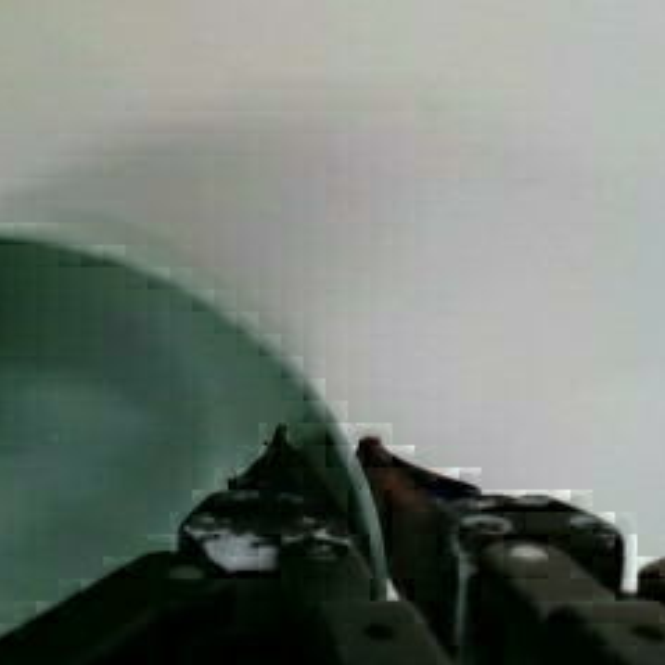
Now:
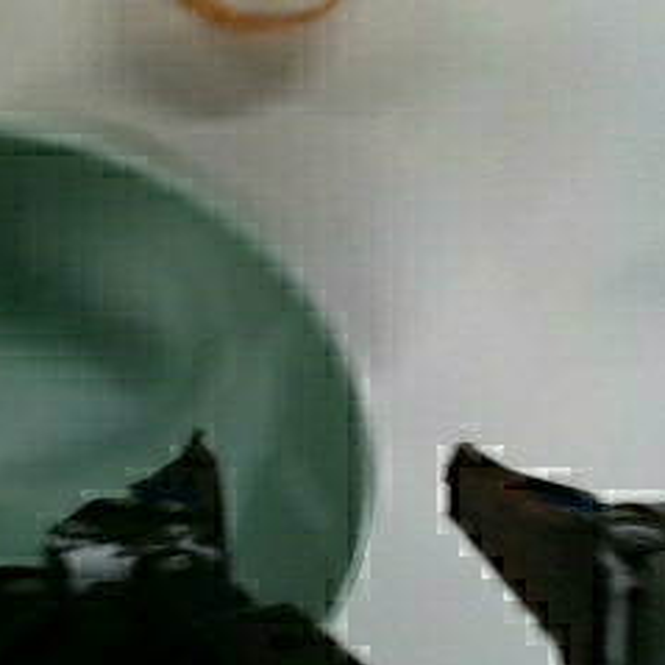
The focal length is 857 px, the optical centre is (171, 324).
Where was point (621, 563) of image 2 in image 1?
on the gripper
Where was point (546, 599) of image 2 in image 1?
on the gripper
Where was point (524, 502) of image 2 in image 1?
on the gripper
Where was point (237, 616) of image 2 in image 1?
on the gripper
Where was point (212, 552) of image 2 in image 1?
on the gripper
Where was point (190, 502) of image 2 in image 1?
on the gripper
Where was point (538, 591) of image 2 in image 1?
on the gripper
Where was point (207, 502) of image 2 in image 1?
on the gripper
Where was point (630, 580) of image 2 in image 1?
on the gripper
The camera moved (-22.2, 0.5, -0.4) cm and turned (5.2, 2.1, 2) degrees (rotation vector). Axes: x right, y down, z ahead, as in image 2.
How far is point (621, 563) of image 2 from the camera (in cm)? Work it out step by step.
Match in image 1: it moves with the camera, so can't triangulate
Depth: about 11.7 cm
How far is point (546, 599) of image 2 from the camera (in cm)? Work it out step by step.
Match in image 1: it moves with the camera, so can't triangulate
Depth: about 13.8 cm
